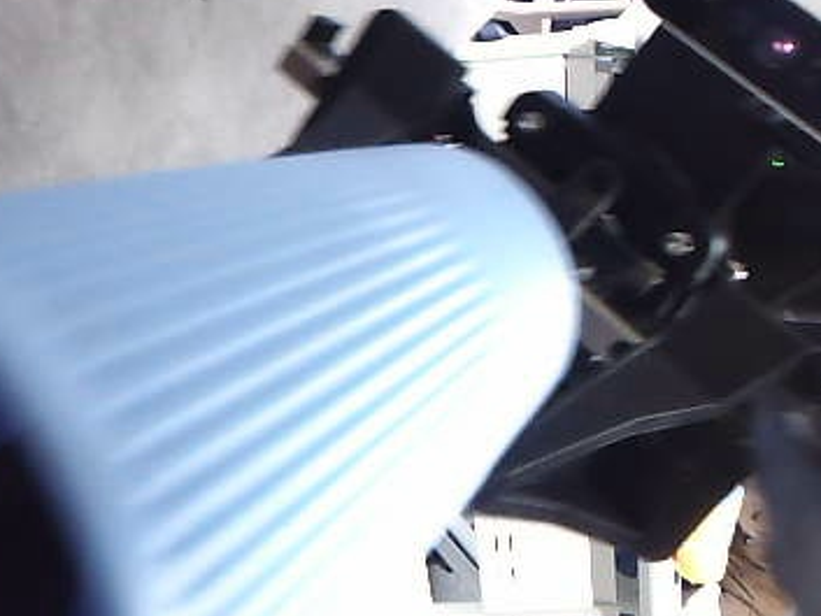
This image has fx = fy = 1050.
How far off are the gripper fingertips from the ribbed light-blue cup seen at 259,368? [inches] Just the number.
1.1
